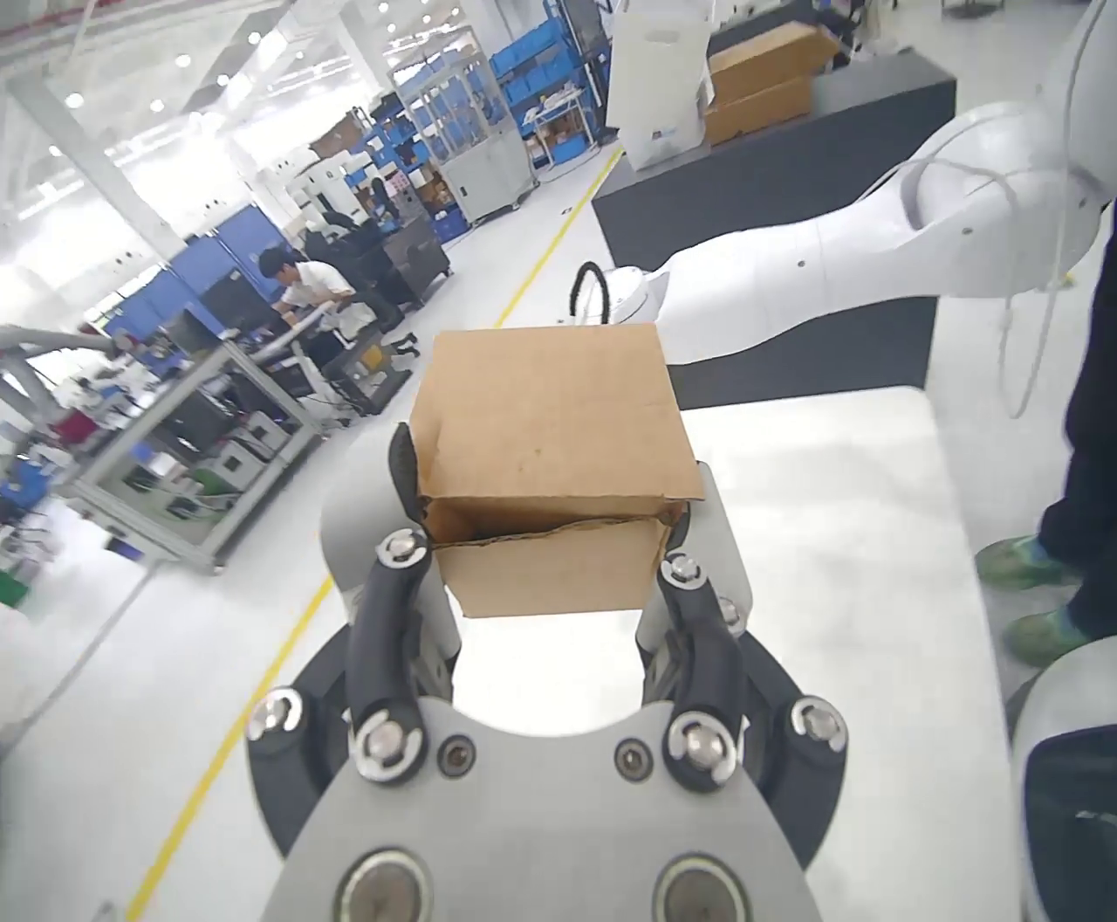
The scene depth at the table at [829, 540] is 47.7 centimeters.
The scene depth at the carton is 12.4 centimeters.
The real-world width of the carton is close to 7.3 centimeters.
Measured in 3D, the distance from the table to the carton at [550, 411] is 49.5 centimeters.
